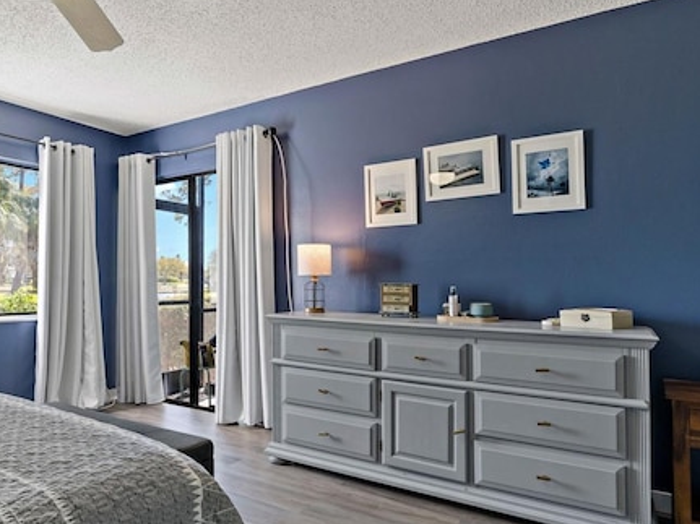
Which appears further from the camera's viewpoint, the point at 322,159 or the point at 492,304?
the point at 322,159

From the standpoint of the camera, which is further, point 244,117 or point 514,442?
point 244,117

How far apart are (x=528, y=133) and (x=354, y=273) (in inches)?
54.8

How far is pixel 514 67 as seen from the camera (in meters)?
2.96

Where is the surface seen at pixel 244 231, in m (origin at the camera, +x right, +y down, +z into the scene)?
(-0.82, -0.24, 3.83)

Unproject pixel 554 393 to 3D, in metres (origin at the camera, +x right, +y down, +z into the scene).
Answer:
(0.89, 0.57, 2.38)

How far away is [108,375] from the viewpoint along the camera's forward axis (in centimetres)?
453

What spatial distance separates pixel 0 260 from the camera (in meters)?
3.84

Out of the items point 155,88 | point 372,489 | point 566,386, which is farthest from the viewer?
point 155,88

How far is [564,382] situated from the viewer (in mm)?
2358

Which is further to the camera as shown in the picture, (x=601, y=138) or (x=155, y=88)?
(x=155, y=88)

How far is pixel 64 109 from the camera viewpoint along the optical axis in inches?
156

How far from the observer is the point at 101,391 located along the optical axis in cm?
415

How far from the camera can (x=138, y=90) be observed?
3.57 metres

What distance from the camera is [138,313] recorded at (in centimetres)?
439

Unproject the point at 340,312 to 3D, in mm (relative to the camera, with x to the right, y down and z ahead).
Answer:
(-77, 340, 3519)

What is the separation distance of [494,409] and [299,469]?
1.22m

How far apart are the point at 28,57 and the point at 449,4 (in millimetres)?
2540

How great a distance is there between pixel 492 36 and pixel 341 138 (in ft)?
3.78

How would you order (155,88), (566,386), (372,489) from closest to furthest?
(566,386) < (372,489) < (155,88)

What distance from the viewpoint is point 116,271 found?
4.59 meters

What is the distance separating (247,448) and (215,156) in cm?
234

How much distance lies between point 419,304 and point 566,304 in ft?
2.71
